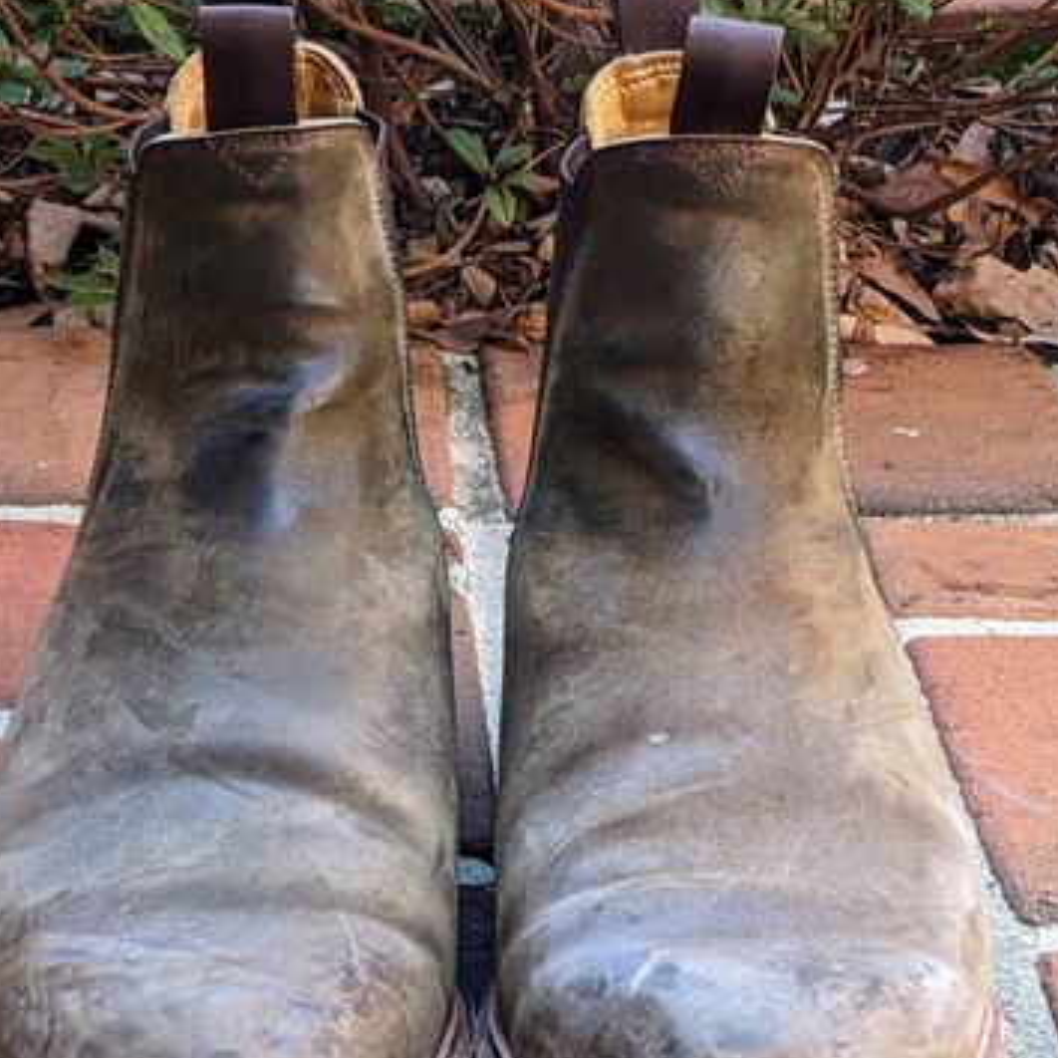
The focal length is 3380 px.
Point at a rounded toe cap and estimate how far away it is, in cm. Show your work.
Position in the image: (745, 1041)
Endpoints: (500, 1023), (978, 1047)
Span in pixels = √((978 - 500)² + (1047 - 1023)²) = 479 px
Physical span ≈ 10.3 cm
Distance = focal length · physical span / span in pixels = 3380 · 10.3 / 479 = 72.7 cm
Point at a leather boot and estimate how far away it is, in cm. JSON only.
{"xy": [234, 706], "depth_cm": 81.2}
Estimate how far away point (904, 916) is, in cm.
75.8
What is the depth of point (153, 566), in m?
0.840
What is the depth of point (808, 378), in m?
0.835
